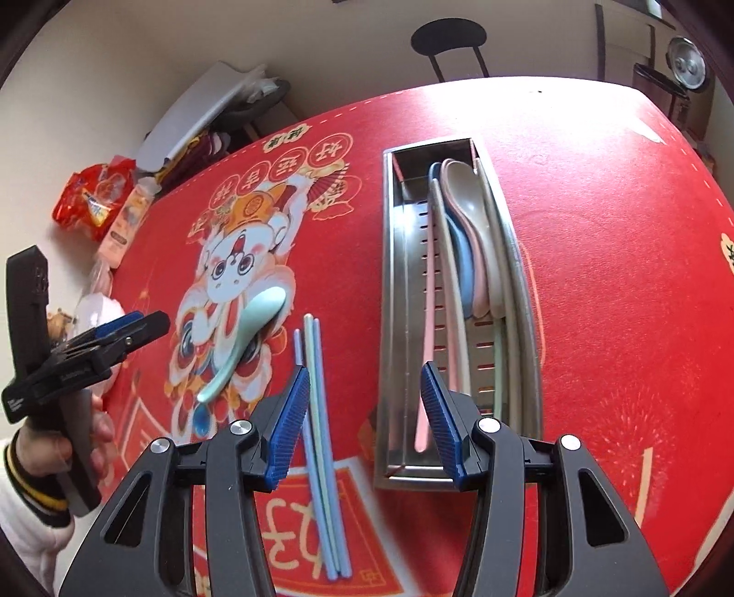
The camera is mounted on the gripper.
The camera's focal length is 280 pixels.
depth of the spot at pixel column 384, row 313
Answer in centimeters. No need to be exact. 18 cm from the camera.
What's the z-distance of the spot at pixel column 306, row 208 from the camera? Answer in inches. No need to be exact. About 13 in.
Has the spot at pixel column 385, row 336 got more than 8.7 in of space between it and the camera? No.
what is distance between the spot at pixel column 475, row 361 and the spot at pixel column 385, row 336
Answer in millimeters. That's roughly 69 mm.
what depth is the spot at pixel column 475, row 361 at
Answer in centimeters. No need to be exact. Around 19 cm.
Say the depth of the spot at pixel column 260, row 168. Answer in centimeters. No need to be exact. Estimated at 42 cm.
